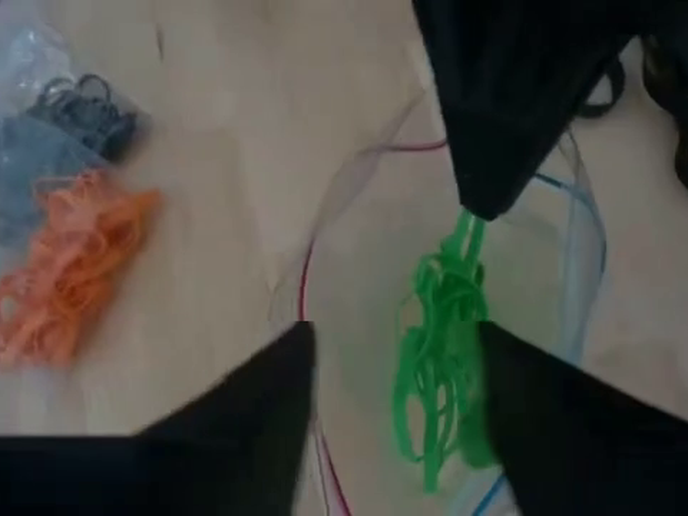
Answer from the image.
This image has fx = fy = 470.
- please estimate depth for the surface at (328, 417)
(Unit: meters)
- The camera is 0.267 meters from the surface at (328, 417).
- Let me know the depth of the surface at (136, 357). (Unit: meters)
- Looks like 0.291 meters.
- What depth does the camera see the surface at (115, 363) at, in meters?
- 0.292 meters.
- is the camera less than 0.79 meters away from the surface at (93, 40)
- Yes.
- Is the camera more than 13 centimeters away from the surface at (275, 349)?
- No.
